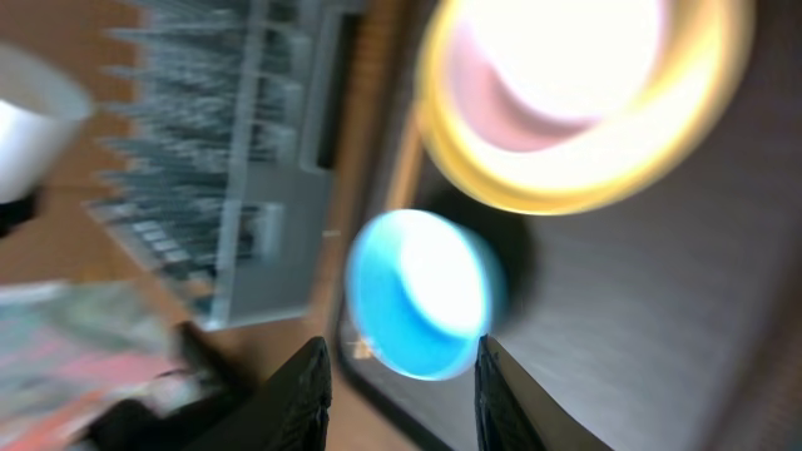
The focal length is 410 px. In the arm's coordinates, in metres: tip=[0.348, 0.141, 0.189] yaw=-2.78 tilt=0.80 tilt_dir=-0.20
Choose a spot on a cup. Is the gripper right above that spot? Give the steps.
Cup: at (424, 277)
Where the gripper would land: (613, 273)
Error right in the image ≈ -0.140 m
Error up in the image ≈ -0.019 m
Image right, in the arm's axes = (cos(yaw), sin(yaw)) = (cos(-2.78), sin(-2.78)) = (-0.935, -0.354)
Image up, in the arm's axes = (-sin(yaw), cos(yaw)) = (0.354, -0.935)
Move = error right × image right + error up × image up = -0.140 × (-0.935, -0.354) + (-0.019) × (0.354, -0.935) = (0.124, 0.067) m
Target = tip + move = (0.348, 0.141) + (0.124, 0.067) = (0.472, 0.208) m
Distance to move = √(0.124² + 0.067²) = 0.141 m
Lined up (within 0.02 m)? 0.141 ≥ 0.02, so no
